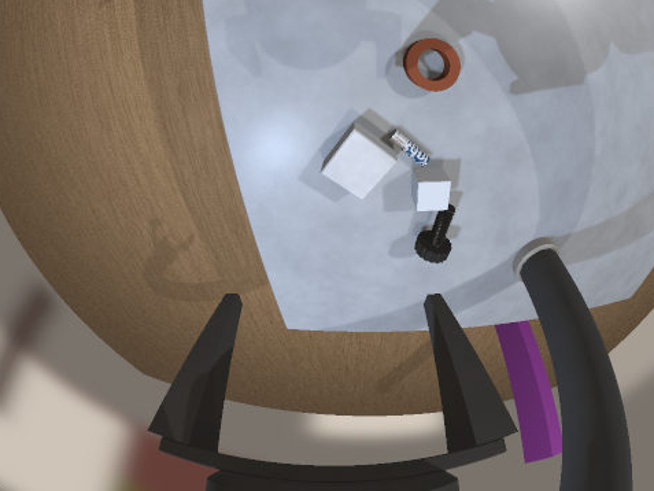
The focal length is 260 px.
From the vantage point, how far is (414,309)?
0.45 metres

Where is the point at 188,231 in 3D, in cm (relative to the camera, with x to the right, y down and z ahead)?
(-73.8, -7.3, 125.7)

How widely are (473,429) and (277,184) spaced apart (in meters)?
0.30

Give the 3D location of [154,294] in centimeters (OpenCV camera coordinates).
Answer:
(-138.1, 39.6, 175.0)

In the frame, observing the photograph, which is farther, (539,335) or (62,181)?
(539,335)

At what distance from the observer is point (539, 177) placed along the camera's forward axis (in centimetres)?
25.6

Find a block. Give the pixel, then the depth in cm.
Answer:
(358, 161), 24.4 cm

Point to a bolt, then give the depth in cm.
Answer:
(433,243), 30.8 cm

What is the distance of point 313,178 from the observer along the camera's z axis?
301 millimetres

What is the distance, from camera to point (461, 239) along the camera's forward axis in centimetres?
33.7

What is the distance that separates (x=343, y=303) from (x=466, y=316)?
0.25 m

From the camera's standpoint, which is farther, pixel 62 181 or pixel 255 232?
pixel 62 181

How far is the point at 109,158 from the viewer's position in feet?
3.21

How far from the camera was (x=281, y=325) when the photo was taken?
1.77m

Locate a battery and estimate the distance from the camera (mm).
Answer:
(409,147), 249 mm

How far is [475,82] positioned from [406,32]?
88mm

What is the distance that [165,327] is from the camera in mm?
2136

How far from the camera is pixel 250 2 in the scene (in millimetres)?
168

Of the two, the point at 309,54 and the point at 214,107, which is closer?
the point at 309,54

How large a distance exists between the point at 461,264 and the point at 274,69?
0.37 meters
